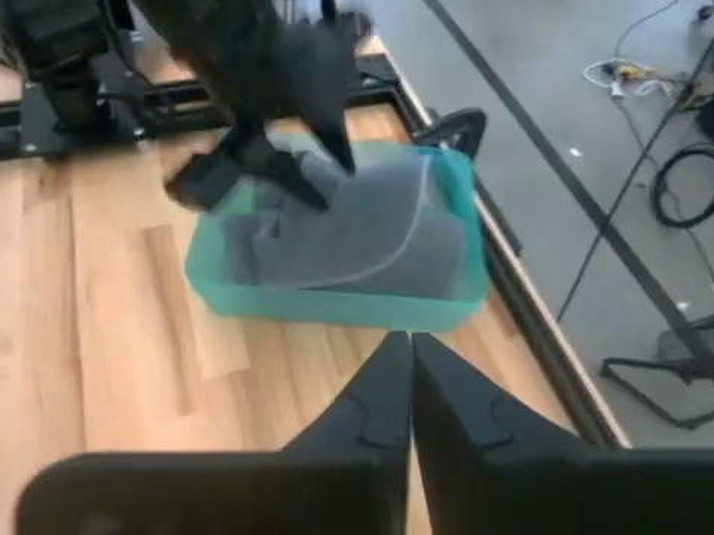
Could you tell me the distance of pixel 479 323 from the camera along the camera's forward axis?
18.40 inches

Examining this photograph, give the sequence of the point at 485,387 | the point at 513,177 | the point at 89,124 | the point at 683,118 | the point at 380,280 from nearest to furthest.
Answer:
the point at 485,387, the point at 380,280, the point at 89,124, the point at 513,177, the point at 683,118

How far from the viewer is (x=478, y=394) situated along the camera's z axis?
0.074m

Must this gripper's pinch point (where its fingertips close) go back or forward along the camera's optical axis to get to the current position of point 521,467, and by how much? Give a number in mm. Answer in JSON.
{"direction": "back", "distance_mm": 56}

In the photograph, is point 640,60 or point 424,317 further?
point 640,60

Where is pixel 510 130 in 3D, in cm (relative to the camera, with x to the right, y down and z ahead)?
(62.5, -55.7, 193.7)

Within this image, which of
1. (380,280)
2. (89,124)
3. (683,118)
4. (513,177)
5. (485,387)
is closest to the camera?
(485,387)

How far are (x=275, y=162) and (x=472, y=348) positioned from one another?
0.253 metres

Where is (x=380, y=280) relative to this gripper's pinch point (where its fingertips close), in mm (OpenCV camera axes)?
(7, -8, 301)

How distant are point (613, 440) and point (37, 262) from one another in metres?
0.543

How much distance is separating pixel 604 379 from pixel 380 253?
123.8cm

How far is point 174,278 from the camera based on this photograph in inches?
18.20

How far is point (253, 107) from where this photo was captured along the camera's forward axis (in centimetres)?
30.1

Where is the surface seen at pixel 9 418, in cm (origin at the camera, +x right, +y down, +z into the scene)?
(-27.3, 11.9, 38.1)

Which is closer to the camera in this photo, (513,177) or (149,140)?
(149,140)

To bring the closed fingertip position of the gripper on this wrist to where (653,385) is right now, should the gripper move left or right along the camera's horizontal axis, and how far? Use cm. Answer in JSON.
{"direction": "right", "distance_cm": 85.1}

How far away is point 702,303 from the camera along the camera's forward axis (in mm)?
1549

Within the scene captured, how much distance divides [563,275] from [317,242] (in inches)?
53.23

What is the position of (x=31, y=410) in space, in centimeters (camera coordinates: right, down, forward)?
(-25.8, 11.4, 38.6)

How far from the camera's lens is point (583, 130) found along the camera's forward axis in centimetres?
197.9

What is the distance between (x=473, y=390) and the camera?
75 millimetres

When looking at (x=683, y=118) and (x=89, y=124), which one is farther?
(x=683, y=118)

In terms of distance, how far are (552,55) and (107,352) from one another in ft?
7.944

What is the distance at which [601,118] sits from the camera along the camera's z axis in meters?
2.034

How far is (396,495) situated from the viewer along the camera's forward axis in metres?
0.037

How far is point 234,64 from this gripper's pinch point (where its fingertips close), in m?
0.237

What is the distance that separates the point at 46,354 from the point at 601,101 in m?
2.306
